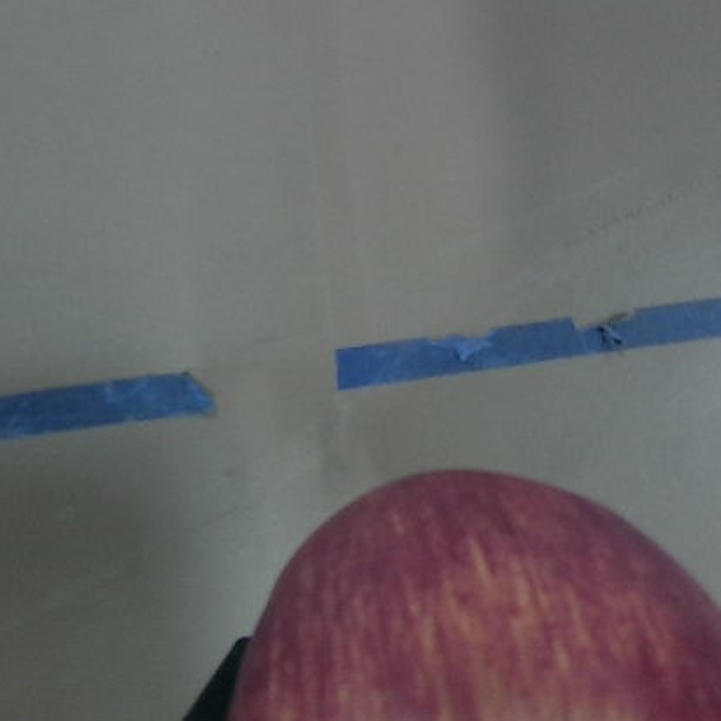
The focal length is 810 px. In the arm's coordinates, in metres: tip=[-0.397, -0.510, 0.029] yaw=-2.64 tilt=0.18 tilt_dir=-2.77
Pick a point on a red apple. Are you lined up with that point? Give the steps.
Red apple: pixel (476, 627)
Spot straight below the gripper: (426, 571)
Error right in the image ≈ -0.009 m, after correcting for the viewing angle (in raw pixels, the point is right of the landing spot)
Error up in the image ≈ 0.027 m, after correcting for the viewing angle (in raw pixels, the point is below the landing spot)
Image right, in the arm's axes = (cos(yaw), sin(yaw)) = (cos(-2.64), sin(-2.64)) = (-0.877, -0.481)
Image up, in the arm's axes = (-sin(yaw), cos(yaw)) = (0.481, -0.877)
Move = error right · image right + error up · image up = -0.009 · (-0.877, -0.481) + 0.027 · (0.481, -0.877) = (0.021, -0.019) m
Goal = tip + move = (-0.397, -0.510) + (0.021, -0.019) = (-0.376, -0.529) m
Distance to move = √(0.021² + (-0.019)²) = 0.028 m
Lined up (within 0.02 m)? 0.028 ≥ 0.02, so no
